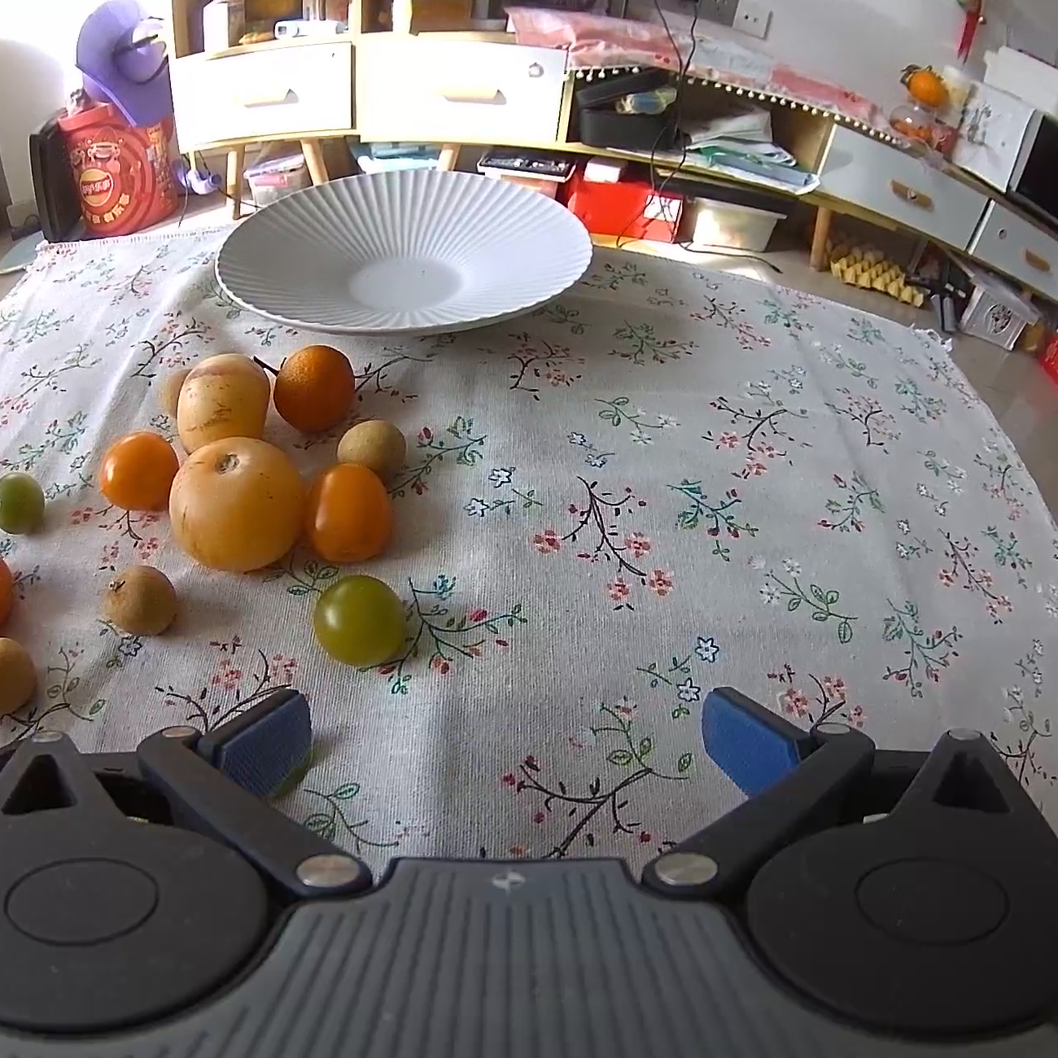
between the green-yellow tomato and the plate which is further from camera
The plate
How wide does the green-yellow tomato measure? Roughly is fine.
~30mm
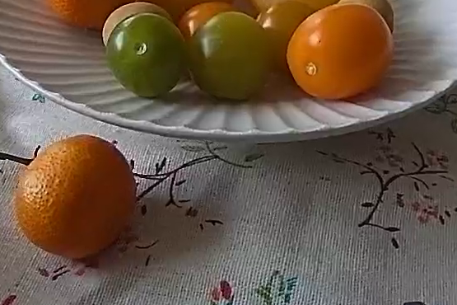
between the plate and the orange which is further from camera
The plate
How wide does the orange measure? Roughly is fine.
~37mm
